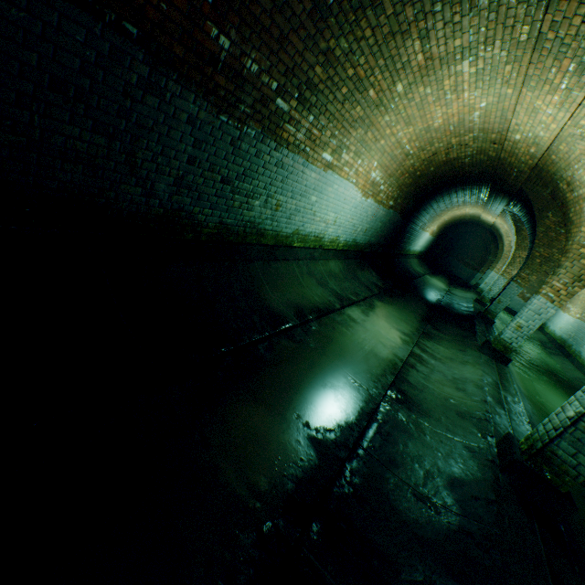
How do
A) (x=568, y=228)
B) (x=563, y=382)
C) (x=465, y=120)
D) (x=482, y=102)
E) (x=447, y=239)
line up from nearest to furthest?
(x=482, y=102)
(x=465, y=120)
(x=568, y=228)
(x=563, y=382)
(x=447, y=239)

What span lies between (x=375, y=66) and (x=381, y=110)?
3.54 ft

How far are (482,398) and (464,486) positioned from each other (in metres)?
2.33

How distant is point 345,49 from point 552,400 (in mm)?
10663

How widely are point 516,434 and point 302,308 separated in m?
3.72

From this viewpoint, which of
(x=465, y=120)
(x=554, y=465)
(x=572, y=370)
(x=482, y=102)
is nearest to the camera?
(x=554, y=465)

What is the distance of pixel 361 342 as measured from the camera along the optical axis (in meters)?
5.58

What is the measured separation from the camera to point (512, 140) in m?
6.36

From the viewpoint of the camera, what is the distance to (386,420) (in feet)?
12.0

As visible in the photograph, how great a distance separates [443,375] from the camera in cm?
564

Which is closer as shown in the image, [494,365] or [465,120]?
[465,120]

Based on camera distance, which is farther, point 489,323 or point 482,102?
point 489,323

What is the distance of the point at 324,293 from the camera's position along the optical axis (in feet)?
20.9

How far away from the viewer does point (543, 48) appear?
3609mm

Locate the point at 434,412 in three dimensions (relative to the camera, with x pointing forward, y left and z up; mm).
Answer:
(4258, -2069, -1750)

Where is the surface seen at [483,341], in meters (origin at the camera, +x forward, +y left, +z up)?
(7.95, -5.21, -1.33)

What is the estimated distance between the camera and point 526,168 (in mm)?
7375

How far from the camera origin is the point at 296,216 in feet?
18.3

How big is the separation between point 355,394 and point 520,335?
567 centimetres

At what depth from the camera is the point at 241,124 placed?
3398 mm

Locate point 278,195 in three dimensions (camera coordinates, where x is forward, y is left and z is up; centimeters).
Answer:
(475, 23, 158)

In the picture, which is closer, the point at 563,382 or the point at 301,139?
the point at 301,139

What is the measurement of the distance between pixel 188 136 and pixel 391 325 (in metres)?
6.05
